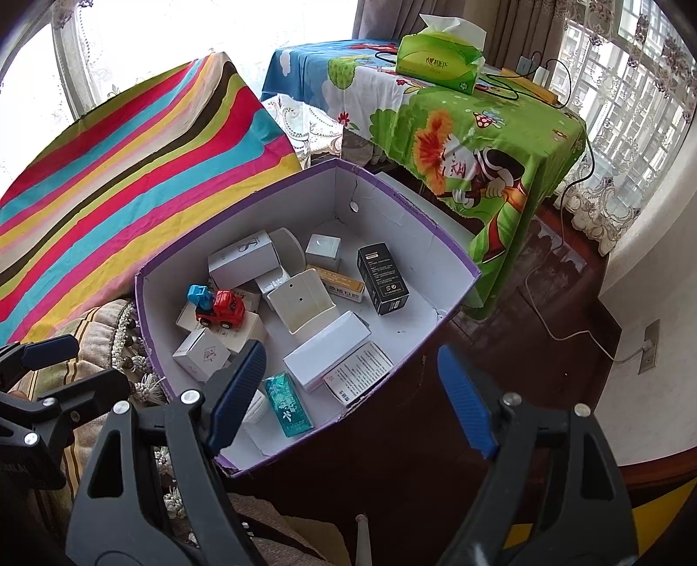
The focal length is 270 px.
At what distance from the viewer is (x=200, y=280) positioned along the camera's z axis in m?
0.316

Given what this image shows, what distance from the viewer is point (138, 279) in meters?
0.230

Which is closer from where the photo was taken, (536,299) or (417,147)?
(417,147)

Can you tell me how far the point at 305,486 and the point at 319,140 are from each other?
1.291 m

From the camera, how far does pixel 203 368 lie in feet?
0.726

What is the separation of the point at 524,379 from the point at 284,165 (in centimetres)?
99.6

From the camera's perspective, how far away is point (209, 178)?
337mm

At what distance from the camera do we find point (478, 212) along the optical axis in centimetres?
36.9

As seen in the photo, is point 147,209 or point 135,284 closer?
point 135,284

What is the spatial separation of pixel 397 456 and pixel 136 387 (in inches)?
29.82

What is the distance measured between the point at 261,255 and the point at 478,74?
424 mm

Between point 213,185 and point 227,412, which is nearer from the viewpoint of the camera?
point 227,412

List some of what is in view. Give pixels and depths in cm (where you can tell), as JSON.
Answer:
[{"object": "cream holder", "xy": [302, 305], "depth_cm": 31.4}, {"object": "teal packet", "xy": [287, 403], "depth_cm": 25.5}, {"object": "green tissue pack", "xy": [439, 62], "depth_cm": 31.4}, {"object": "black carton", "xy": [382, 278], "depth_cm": 33.2}, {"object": "cartoon cloth", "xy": [480, 130], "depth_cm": 28.6}, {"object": "striped cloth", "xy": [130, 165]}]

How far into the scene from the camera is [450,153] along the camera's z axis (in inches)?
13.53

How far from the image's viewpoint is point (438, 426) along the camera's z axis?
0.713 m

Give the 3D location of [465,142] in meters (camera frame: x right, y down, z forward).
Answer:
(0.153, -0.174, 0.314)

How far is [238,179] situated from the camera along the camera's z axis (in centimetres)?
33.4

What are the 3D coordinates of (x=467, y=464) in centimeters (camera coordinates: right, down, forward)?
(36.7, 62.2, 63.5)
